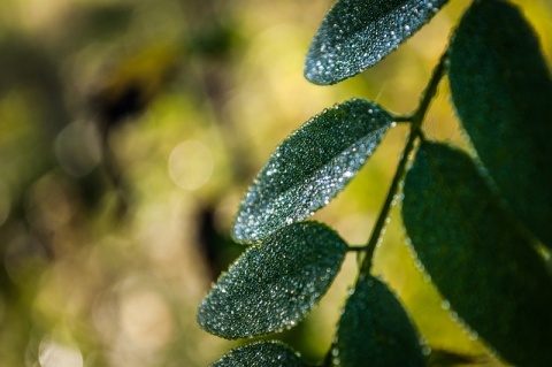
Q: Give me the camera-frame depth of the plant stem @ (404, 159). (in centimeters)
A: Approximately 15.2 centimeters.
